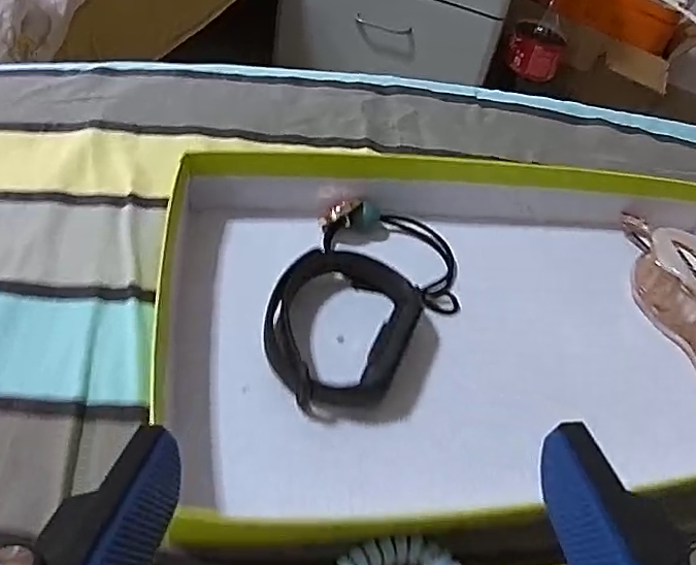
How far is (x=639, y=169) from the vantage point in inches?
13.78

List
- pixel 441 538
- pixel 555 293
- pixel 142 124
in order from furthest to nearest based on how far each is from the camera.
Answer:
pixel 142 124, pixel 555 293, pixel 441 538

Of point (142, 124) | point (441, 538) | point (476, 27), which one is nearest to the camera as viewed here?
point (441, 538)

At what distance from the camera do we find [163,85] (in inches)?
12.82

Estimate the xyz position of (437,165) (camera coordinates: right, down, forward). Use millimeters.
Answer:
(39, -51, 271)

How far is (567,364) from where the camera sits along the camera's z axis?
251mm

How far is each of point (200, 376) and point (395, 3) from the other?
0.900 m

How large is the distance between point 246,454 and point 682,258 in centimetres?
20.0

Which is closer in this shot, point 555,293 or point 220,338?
point 220,338

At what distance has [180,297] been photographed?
0.772 ft

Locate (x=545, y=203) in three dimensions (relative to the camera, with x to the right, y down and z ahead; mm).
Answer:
(95, -38, 293)

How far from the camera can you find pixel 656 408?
0.244 metres

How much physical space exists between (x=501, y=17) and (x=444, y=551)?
92.3 centimetres

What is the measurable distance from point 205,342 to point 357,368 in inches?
2.25

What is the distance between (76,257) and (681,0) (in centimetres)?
125.8

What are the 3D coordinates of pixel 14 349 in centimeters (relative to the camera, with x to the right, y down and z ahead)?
(-12.7, 2.6, 21.7)

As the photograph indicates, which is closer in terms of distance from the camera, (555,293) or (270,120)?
(555,293)

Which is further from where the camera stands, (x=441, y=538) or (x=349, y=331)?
(x=349, y=331)

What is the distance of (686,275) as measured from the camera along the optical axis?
24.8cm

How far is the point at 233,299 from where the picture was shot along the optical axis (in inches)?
9.65

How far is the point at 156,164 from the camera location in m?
0.287

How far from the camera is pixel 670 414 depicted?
0.795 ft

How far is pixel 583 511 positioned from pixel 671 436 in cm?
17.4
